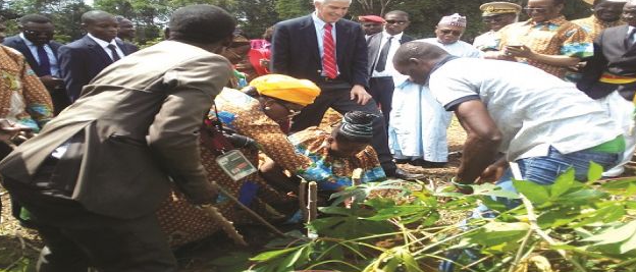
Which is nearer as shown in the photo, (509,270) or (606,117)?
(509,270)

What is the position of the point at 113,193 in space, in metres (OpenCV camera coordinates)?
(-0.59, 0.16, 1.57)

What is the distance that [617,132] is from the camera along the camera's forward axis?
2.08m

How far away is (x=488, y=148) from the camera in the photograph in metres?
2.02

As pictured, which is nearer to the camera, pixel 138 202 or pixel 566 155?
pixel 138 202

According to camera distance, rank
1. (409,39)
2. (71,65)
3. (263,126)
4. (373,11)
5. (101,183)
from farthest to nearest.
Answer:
(373,11)
(409,39)
(71,65)
(263,126)
(101,183)

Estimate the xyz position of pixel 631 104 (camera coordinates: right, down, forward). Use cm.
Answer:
(225, -23, 382)

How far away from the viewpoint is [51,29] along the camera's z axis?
4757 mm

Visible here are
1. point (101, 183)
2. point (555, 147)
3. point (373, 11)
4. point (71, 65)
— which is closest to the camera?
point (101, 183)

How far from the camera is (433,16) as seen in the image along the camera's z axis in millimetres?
23880

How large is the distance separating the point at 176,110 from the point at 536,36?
3.22 m

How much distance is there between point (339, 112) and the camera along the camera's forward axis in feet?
13.5

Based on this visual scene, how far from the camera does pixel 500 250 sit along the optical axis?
1.72 m

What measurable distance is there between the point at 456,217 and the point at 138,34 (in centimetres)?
2300

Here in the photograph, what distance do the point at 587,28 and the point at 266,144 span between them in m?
3.13

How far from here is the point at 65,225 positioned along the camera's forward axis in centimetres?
165

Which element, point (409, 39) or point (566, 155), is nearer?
point (566, 155)

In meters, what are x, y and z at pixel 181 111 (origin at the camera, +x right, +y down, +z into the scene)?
(-0.40, -0.07, 1.59)

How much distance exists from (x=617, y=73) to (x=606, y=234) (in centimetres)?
291

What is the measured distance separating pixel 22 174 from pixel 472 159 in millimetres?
1561

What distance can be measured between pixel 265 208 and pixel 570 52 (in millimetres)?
2507

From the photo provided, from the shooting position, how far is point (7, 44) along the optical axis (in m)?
4.46

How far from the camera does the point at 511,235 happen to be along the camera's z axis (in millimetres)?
1581
